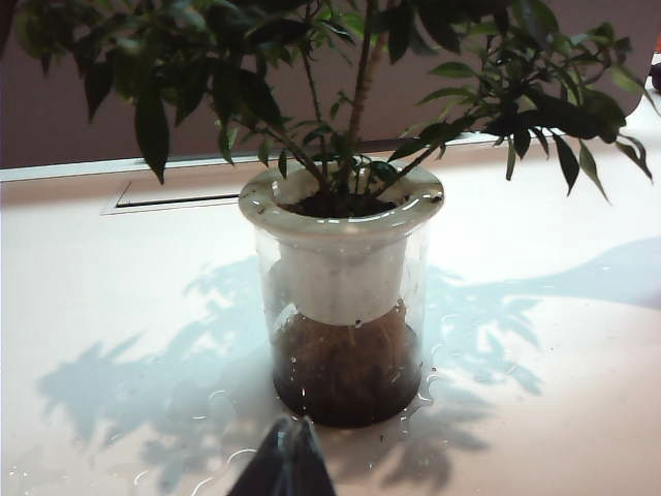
closest between pixel (94, 134) and pixel (392, 355) = pixel (392, 355)
closest between pixel (115, 427) and pixel (335, 98) = pixel (115, 427)
closest between pixel (386, 150) and pixel (67, 255) = pixel (67, 255)
pixel (386, 150) / pixel (335, 98) distance (centimetres) = 12
pixel (159, 140) depth (from camera) (centimetres) = 17
pixel (94, 134) to pixel (159, 140) straight line (centimetres) = 59
